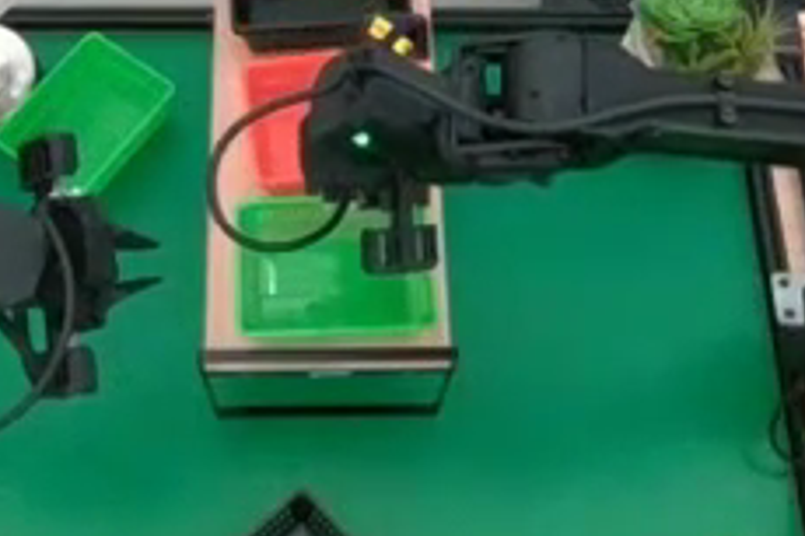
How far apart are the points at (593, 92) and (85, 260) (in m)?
0.325
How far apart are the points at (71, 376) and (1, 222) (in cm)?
14.7
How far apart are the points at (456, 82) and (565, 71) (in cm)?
6.5
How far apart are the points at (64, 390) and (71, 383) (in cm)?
0.7
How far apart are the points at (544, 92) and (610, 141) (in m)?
0.045
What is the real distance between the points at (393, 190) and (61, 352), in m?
0.254
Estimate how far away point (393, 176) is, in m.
0.736
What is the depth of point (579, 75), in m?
0.623
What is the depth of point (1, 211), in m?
0.645
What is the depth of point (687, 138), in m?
0.625
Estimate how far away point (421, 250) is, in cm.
78.2
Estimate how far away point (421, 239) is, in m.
0.782
